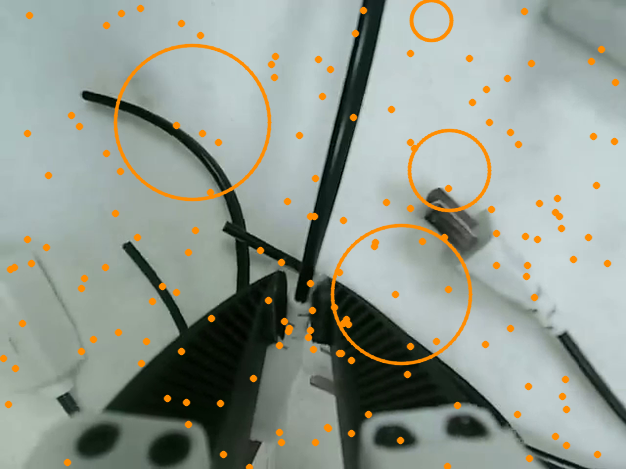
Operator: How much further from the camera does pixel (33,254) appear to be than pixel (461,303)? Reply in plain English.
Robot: 0.03 metres.
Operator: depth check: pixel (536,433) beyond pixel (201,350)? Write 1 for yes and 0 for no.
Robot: 1
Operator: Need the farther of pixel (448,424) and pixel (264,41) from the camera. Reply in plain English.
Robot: I think pixel (264,41).
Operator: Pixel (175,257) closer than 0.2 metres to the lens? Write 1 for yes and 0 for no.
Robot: 1
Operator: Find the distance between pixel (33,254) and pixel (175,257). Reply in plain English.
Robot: Close to 0.06 metres.
